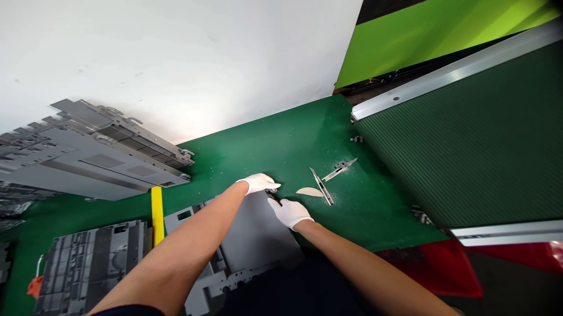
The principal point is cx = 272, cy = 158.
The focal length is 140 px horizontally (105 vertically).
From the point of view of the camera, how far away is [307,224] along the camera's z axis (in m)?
0.36

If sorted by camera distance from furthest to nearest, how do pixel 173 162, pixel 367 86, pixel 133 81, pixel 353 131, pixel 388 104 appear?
1. pixel 367 86
2. pixel 173 162
3. pixel 353 131
4. pixel 388 104
5. pixel 133 81

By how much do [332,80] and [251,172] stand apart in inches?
21.94

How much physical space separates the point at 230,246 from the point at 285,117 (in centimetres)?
66.5

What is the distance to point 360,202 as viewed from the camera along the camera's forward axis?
456mm

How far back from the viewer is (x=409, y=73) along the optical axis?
1.05 metres

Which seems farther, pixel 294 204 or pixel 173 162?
pixel 173 162

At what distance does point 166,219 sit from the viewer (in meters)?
0.54

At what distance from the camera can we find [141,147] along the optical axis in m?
0.49

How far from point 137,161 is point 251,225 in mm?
444

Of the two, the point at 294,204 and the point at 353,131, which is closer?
the point at 294,204

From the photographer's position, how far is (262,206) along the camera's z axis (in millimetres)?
458

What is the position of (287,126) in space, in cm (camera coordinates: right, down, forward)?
(6.3, -18.3, 59.6)

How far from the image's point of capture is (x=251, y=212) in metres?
0.46

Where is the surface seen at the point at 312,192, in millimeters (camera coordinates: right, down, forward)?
(137, 154, 483)

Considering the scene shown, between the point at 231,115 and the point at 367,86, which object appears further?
the point at 367,86

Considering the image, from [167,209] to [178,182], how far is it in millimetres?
165

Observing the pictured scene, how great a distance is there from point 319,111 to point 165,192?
81.1 centimetres

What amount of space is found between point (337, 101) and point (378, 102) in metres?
0.22

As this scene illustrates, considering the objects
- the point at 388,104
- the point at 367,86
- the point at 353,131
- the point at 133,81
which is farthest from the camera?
the point at 367,86

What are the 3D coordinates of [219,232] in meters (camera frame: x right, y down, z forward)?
(-0.099, 0.182, 0.258)

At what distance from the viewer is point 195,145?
0.65 meters

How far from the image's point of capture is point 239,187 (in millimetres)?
362
